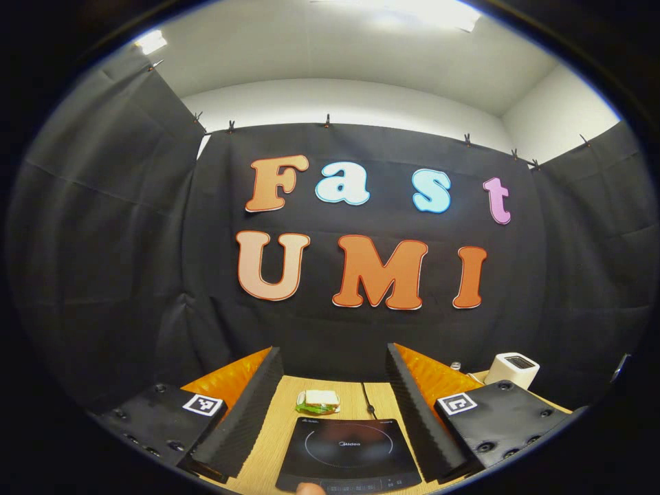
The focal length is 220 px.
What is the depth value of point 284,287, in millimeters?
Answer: I'd estimate 826 mm.
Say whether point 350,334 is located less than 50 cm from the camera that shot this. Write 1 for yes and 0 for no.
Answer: 0
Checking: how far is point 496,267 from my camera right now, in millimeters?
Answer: 782 mm.
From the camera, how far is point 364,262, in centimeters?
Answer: Close to 81 cm.
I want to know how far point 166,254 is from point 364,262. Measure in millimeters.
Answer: approx 803 mm
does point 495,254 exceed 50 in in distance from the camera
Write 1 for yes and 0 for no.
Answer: 0
